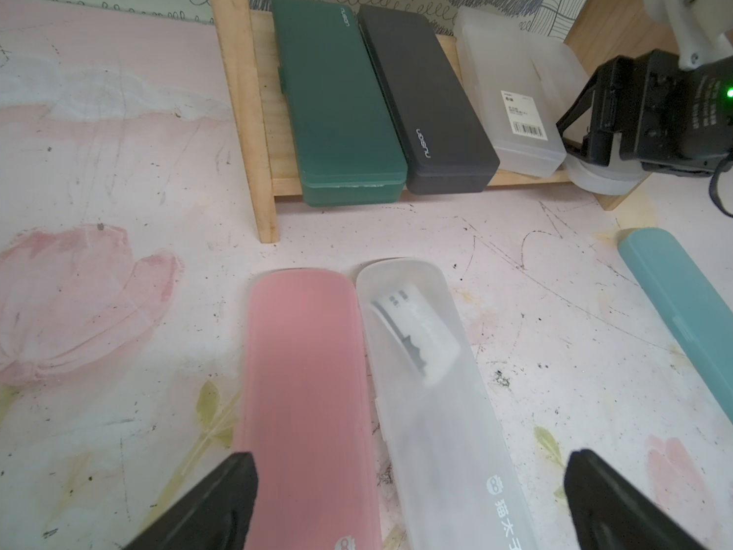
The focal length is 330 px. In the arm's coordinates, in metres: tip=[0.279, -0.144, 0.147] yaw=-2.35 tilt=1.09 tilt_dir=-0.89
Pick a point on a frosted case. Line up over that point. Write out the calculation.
Frosted case: at (471, 535)
Spot straight below the gripper: (366, 498)
Gap right in the picture ≈ 0.068 m
Gap up in the picture ≈ -0.016 m
Picture right, in the arm's axes = (cos(yaw), sin(yaw)) = (cos(-2.35), sin(-2.35)) = (-0.703, -0.711)
Picture up, in the arm's axes = (-sin(yaw), cos(yaw)) = (0.711, -0.703)
Move = gap right * picture right + gap up * picture up = 0.068 * (-0.703, -0.711) + (-0.016) * (0.711, -0.703) = (-0.059, -0.037) m
New position = tip + move = (0.279, -0.144) + (-0.059, -0.037) = (0.220, -0.181) m
Length of the move = sqrt((-0.059)^2 + (-0.037)^2) = 0.070 m
Lined up before the move (within 0.02 m)? 0.070 >= 0.02, so no
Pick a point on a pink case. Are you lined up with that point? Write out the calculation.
Pink case: at (314, 537)
Spot straight below the gripper: (366, 498)
Gap right in the picture ≈ -0.026 m
Gap up in the picture ≈ -0.016 m
Picture right, in the arm's axes = (cos(yaw), sin(yaw)) = (cos(-2.35), sin(-2.35)) = (-0.703, -0.711)
Picture up, in the arm's axes = (-sin(yaw), cos(yaw)) = (0.711, -0.703)
Move = gap right * picture right + gap up * picture up = -0.026 * (-0.703, -0.711) + (-0.016) * (0.711, -0.703) = (0.007, 0.030) m
New position = tip + move = (0.279, -0.144) + (0.007, 0.030) = (0.286, -0.114) m
Length of the move = sqrt(0.007^2 + 0.030^2) = 0.031 m
Lined up (within 0.02 m)? 0.031 >= 0.02, so no
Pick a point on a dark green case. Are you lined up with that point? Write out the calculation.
Dark green case: at (350, 156)
Spot straight below the gripper: (366, 498)
Gap right in the picture ≈ -0.033 m
Gap up in the picture ≈ 0.168 m
Picture right, in the arm's axes = (cos(yaw), sin(yaw)) = (cos(-2.35), sin(-2.35)) = (-0.703, -0.711)
Picture up, in the arm's axes = (-sin(yaw), cos(yaw)) = (0.711, -0.703)
Move = gap right * picture right + gap up * picture up = -0.033 * (-0.703, -0.711) + 0.168 * (0.711, -0.703) = (0.143, -0.095) m
New position = tip + move = (0.279, -0.144) + (0.143, -0.095) = (0.422, -0.239) m
Length of the move = sqrt(0.143^2 + (-0.095)^2) = 0.172 m
Lined up (within 0.02 m)? 0.172 >= 0.02, so no
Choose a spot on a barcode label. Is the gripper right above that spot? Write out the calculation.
Barcode label: at (527, 125)
Spot straight below the gripper: (366, 498)
Gap right in the picture ≈ 0.105 m
Gap up in the picture ≈ 0.247 m
Picture right, in the arm's axes = (cos(yaw), sin(yaw)) = (cos(-2.35), sin(-2.35)) = (-0.703, -0.711)
Picture up, in the arm's axes = (-sin(yaw), cos(yaw)) = (0.711, -0.703)
Move = gap right * picture right + gap up * picture up = 0.105 * (-0.703, -0.711) + 0.247 * (0.711, -0.703) = (0.102, -0.248) m
New position = tip + move = (0.279, -0.144) + (0.102, -0.248) = (0.381, -0.392) m
Length of the move = sqrt(0.102^2 + (-0.248)^2) = 0.268 m
Lined up (within 0.02 m)? 0.268 >= 0.02, so no
